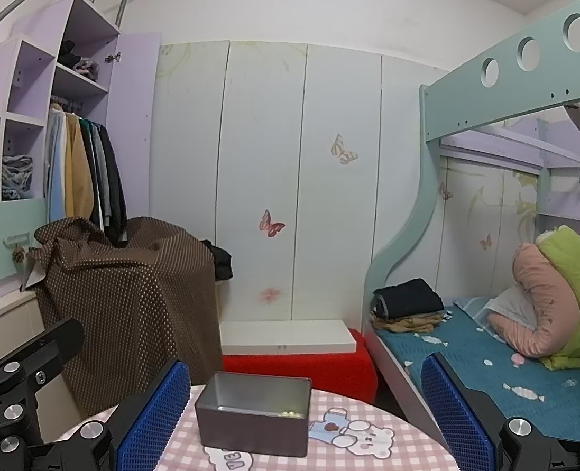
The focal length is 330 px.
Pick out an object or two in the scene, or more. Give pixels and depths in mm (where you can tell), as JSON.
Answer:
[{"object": "tin", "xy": [255, 432], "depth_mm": 348}, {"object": "bunk bed", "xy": [546, 400], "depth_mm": 758}, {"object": "beads", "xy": [290, 414]}]

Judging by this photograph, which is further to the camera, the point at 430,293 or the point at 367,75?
the point at 367,75

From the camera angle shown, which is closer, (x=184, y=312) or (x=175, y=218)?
(x=184, y=312)

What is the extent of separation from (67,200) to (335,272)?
51.33 inches

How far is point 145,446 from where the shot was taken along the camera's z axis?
70 mm

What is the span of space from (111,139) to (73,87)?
0.358 m

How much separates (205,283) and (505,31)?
2442 millimetres

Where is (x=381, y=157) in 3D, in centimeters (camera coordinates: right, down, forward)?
(46.7, -41.3, 162.3)

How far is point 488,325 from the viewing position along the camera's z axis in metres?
1.410

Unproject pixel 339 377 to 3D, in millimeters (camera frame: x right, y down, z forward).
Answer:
(222, 629, 1355)

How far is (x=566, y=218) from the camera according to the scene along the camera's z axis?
4.626ft

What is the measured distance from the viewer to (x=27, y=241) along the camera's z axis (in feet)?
2.825

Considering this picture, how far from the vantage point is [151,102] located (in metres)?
1.479

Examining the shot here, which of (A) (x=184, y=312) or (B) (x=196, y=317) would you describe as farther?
(B) (x=196, y=317)

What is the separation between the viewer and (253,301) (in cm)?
167.1

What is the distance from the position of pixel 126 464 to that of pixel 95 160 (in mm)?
1483

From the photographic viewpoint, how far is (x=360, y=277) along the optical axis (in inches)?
66.46

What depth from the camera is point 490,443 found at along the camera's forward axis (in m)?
0.062
